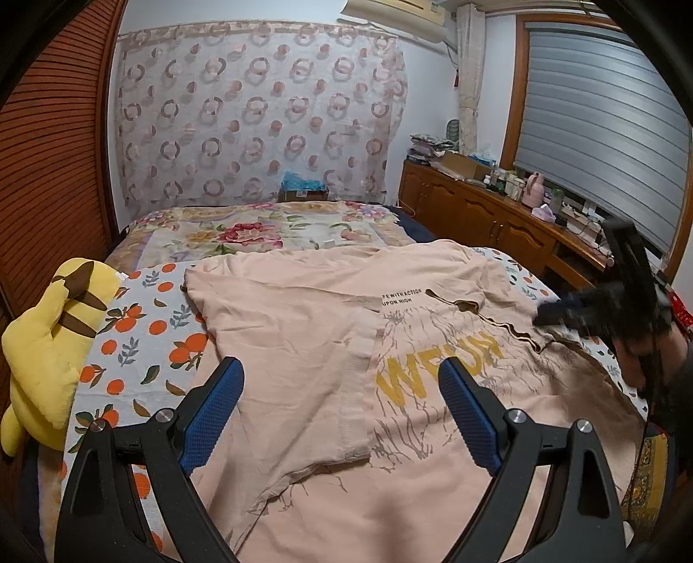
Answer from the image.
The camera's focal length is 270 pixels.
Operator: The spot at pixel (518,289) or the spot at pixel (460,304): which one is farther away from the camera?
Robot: Of the spot at pixel (518,289) and the spot at pixel (460,304), the camera is farther from the spot at pixel (518,289).
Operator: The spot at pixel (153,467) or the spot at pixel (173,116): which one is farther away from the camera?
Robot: Of the spot at pixel (153,467) and the spot at pixel (173,116), the camera is farther from the spot at pixel (173,116).
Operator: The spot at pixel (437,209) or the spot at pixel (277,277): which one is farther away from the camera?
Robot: Of the spot at pixel (437,209) and the spot at pixel (277,277), the camera is farther from the spot at pixel (437,209).
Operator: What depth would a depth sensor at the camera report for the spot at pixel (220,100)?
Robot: The picture puts the spot at pixel (220,100) at a depth of 134.4 cm.
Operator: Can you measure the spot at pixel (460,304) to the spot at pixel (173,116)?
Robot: Measured in 3D, the distance from the spot at pixel (460,304) to the spot at pixel (173,116) is 201.4 cm.
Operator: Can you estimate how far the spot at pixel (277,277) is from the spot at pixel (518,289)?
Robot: The spot at pixel (518,289) and the spot at pixel (277,277) sit about 36.1 cm from each other.
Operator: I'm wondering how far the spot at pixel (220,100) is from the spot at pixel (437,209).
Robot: The distance of the spot at pixel (437,209) from the spot at pixel (220,100) is about 172.9 cm.
